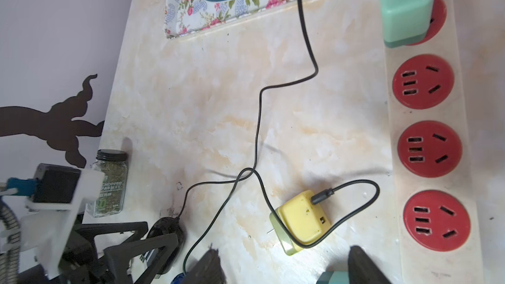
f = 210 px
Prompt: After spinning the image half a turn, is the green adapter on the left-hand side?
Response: Yes

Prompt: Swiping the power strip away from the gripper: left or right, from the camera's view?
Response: Right

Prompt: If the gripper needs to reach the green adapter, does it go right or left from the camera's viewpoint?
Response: Right

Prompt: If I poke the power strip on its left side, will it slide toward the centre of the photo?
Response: No

